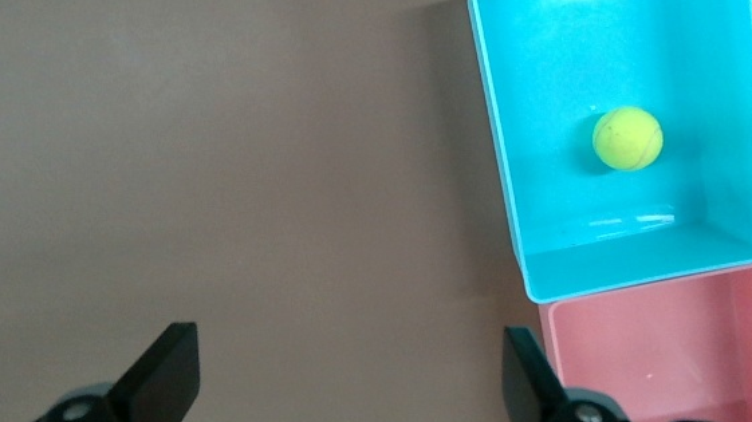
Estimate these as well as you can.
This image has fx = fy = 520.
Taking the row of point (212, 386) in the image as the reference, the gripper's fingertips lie above it.
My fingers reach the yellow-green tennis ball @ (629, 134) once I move 252 mm to the right, 34 mm up and 352 mm forward.
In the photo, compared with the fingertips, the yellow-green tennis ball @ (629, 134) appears higher.
